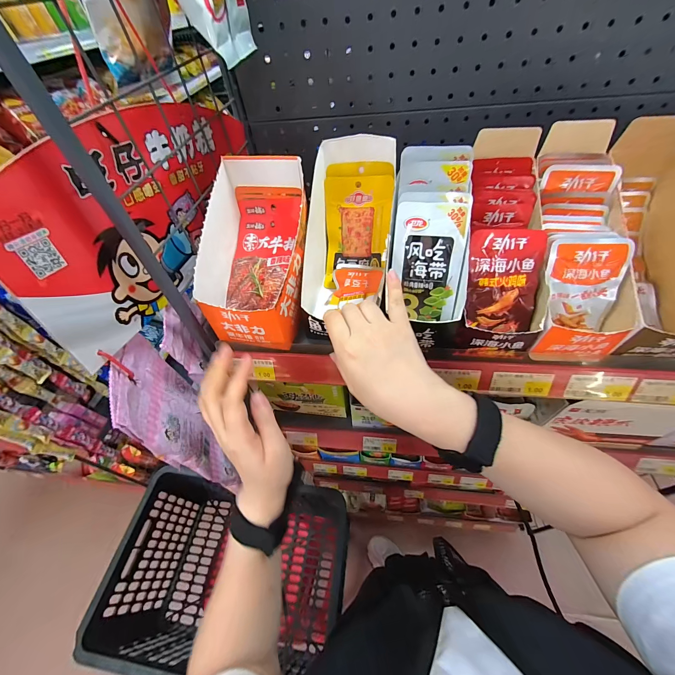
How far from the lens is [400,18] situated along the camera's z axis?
0.310 m

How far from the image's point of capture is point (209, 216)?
1.029 ft

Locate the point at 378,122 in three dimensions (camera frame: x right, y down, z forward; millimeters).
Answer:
(55, -287, 383)

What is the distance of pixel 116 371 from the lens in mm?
272

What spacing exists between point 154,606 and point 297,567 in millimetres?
362

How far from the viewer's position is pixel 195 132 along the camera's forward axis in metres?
0.317

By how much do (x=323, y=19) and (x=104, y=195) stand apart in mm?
309

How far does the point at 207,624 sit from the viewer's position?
28.2 centimetres

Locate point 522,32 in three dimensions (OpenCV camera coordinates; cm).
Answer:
(19.8, -32.7, 30.7)

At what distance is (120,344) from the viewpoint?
27.2 centimetres

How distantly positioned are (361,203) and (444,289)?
16.5 cm

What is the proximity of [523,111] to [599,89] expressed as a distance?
7.8cm

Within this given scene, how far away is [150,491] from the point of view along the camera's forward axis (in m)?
0.700

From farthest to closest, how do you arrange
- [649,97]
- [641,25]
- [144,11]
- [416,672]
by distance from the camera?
[649,97]
[641,25]
[144,11]
[416,672]

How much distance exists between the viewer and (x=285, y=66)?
1.165 feet

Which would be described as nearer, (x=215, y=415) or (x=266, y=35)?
(x=215, y=415)

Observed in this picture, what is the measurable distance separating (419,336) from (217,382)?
19.6 cm

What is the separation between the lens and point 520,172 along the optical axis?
1.032 ft

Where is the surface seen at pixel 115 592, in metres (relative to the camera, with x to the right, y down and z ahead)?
(-0.480, 0.549, 0.618)

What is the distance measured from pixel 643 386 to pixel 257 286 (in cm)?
42.7

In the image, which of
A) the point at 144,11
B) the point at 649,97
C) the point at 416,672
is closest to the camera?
the point at 416,672

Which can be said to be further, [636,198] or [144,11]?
[636,198]

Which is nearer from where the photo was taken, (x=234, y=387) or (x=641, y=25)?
(x=234, y=387)
